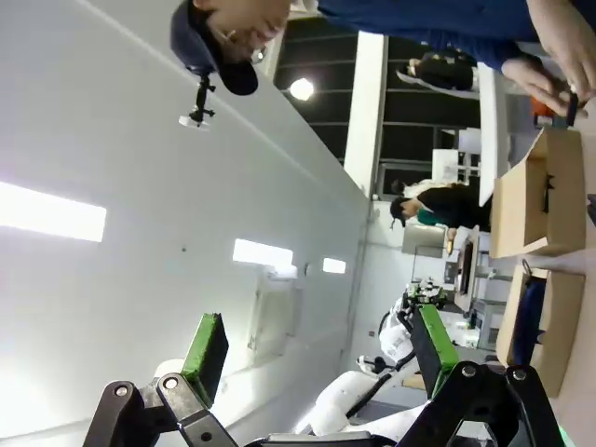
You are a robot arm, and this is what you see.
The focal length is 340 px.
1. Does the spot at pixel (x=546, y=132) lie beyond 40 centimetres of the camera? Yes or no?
yes
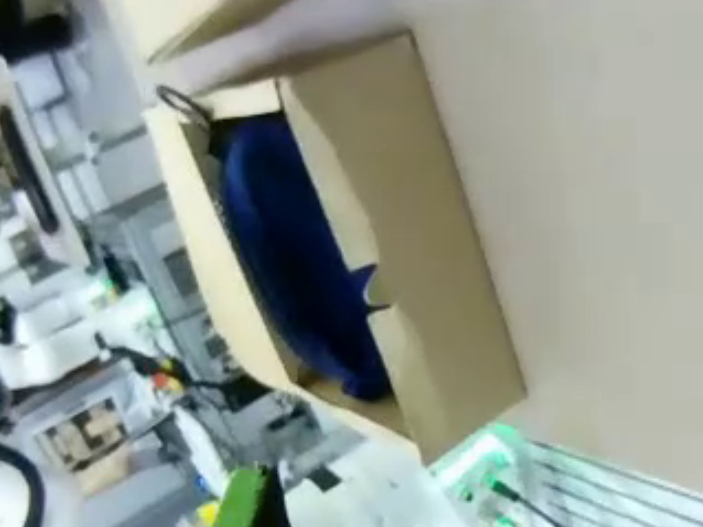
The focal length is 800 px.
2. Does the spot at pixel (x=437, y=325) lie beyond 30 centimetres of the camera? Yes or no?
yes
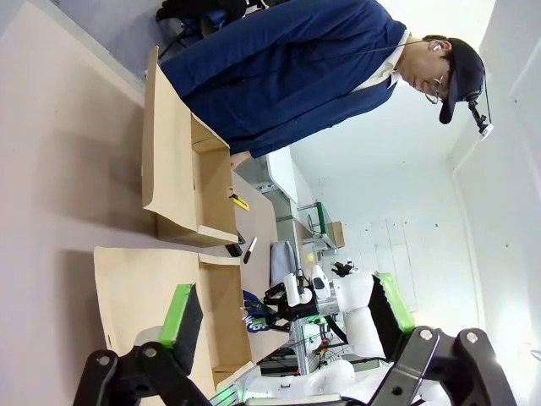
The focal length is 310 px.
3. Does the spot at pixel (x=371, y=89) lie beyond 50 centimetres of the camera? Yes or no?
yes
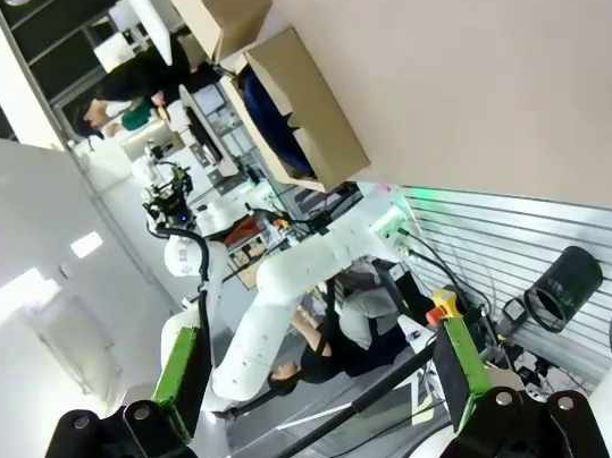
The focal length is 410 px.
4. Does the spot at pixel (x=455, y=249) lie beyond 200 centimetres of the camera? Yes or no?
no
